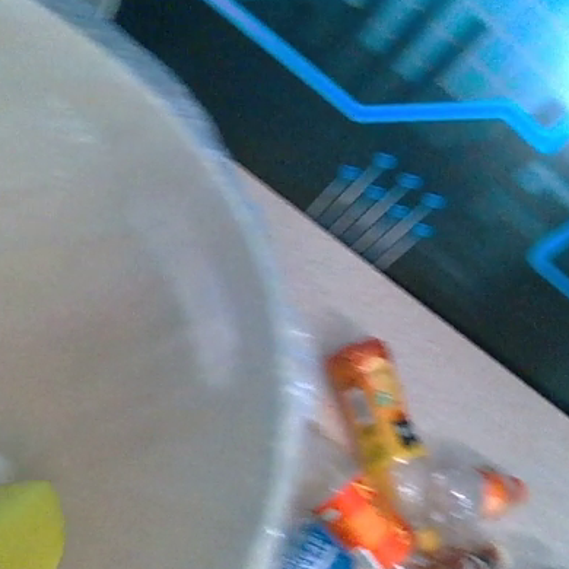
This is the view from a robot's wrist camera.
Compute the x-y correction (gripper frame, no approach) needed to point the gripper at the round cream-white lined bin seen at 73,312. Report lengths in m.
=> Left by 0.117 m / down by 0.043 m
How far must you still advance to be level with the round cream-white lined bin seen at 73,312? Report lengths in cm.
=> 14.9 cm
